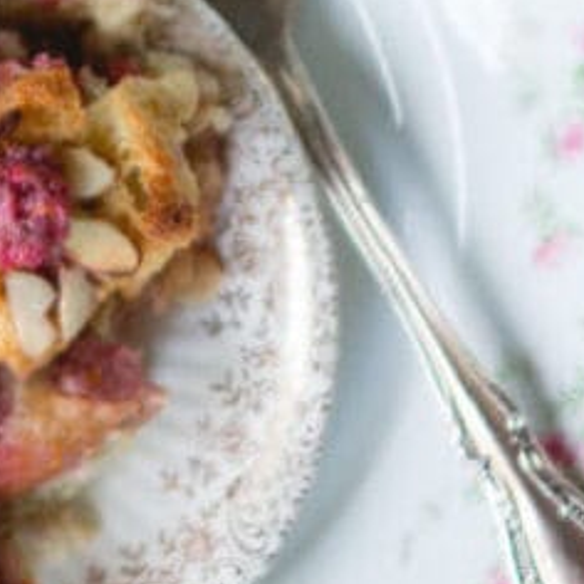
need distance the crushed raspberry seen at [23, 206] to the silver fork seen at [261, 6]
Give it in cm. Digits only.
Answer: 6.3
what depth is the crushed raspberry seen at [23, 206] at
Give it in cm. Digits only.
Answer: 52.4
Could you tell me how far apart the spot at [486, 446] and the white floral plate seen at [139, 496] really are? Give it in cm. Digits only.
Answer: 6.0
